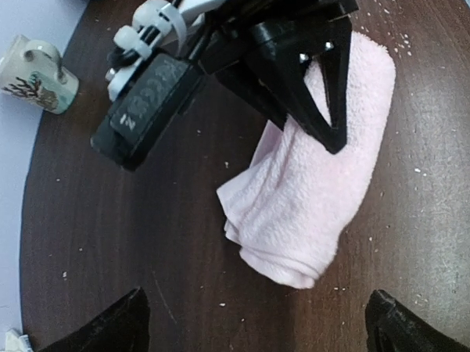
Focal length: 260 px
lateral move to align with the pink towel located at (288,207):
Right by 1.6 centimetres
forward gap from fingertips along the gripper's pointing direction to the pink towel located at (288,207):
5.7 centimetres
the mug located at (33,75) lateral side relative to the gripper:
Left
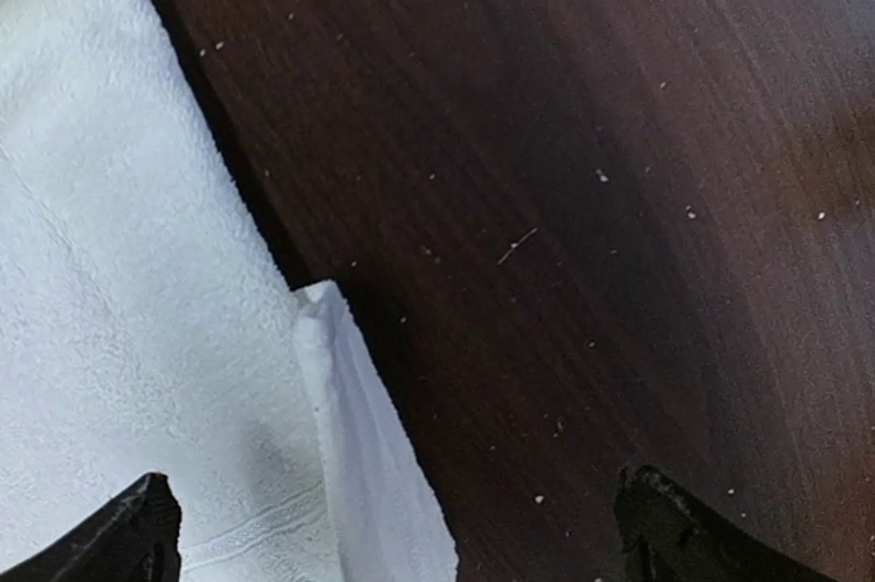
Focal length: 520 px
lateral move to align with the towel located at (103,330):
Left by 8.3 centimetres
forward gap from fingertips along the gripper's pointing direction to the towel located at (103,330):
4.4 centimetres
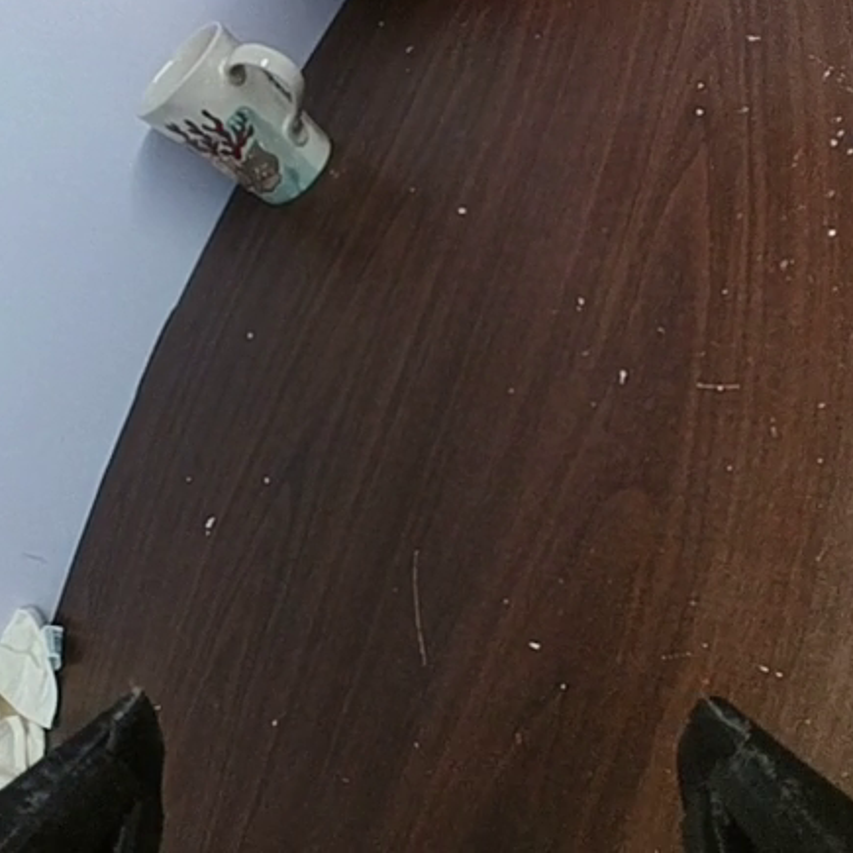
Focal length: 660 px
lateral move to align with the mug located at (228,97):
Left by 13.5 centimetres
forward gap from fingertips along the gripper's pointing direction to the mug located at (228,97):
40.5 centimetres
